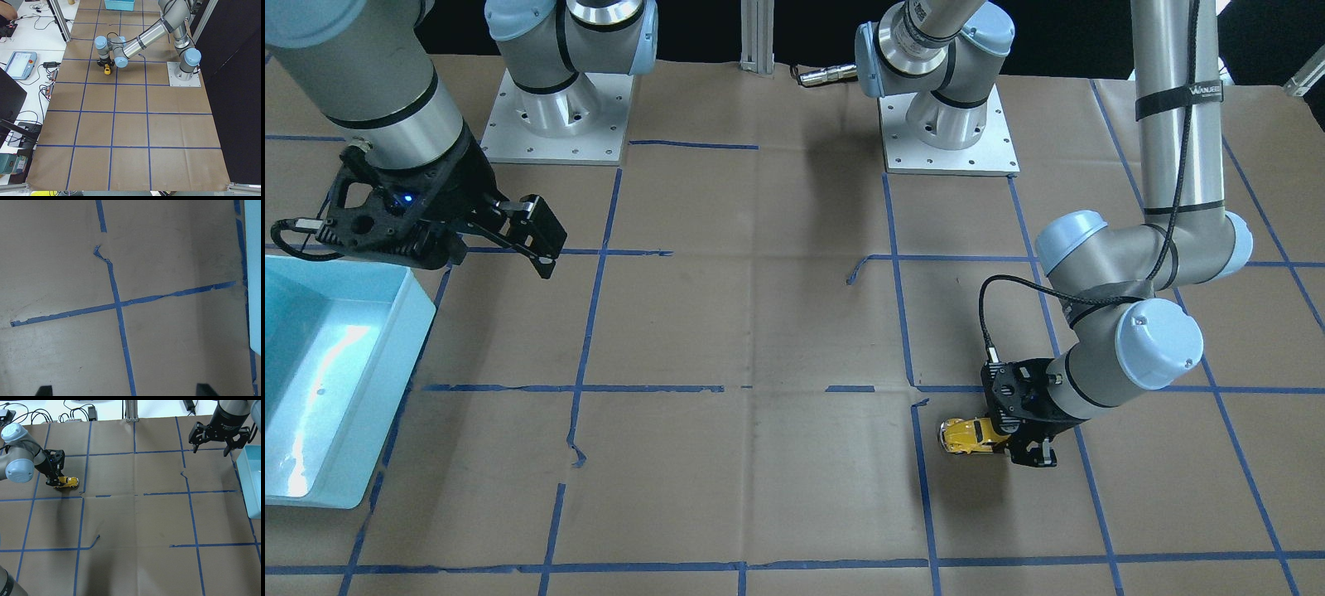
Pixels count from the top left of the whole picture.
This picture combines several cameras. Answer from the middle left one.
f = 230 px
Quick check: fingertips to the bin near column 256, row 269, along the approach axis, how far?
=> 24.8 cm
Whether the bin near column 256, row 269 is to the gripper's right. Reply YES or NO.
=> YES
